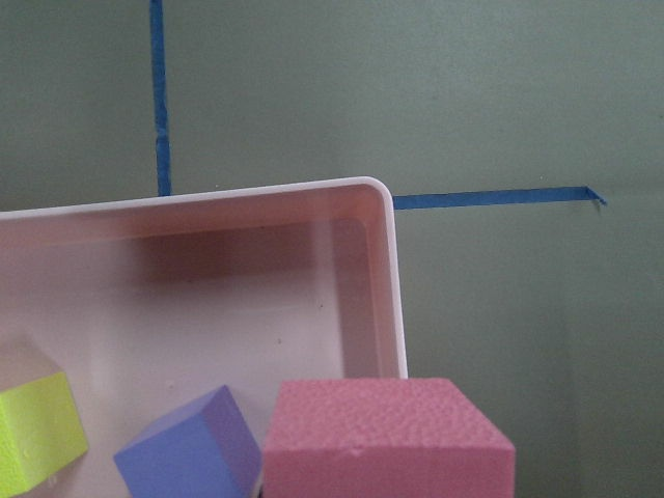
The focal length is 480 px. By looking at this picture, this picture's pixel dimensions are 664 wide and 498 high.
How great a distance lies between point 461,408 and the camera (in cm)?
11.4

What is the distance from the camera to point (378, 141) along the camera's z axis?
35.4 centimetres

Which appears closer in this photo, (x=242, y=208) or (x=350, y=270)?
(x=242, y=208)

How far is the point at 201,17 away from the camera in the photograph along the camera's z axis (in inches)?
14.27

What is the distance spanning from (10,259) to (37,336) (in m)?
0.061

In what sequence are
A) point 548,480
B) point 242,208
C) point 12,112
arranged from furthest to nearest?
point 12,112, point 548,480, point 242,208

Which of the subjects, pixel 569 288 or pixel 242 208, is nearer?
pixel 242 208

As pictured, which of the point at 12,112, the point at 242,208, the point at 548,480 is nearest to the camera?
the point at 242,208

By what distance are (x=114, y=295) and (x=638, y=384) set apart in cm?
38.5

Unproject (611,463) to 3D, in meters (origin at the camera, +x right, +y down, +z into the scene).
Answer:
(0.198, 0.154, 0.339)

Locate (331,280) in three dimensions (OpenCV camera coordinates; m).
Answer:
(-0.001, 0.024, 0.350)

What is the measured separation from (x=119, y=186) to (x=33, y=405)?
162 millimetres

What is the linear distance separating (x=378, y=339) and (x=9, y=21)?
0.372m

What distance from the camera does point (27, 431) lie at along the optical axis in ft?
1.012

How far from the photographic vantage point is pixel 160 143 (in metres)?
0.360

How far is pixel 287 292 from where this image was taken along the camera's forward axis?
13.82 inches

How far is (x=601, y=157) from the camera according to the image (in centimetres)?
34.6

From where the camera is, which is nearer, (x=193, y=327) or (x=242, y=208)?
(x=242, y=208)

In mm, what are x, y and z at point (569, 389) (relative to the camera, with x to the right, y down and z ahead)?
(169, 102, 343)

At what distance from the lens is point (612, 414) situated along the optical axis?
1.118 feet

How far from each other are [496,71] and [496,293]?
162 mm

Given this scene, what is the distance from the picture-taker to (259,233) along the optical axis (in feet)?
1.159

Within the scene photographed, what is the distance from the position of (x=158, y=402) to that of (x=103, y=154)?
0.190m
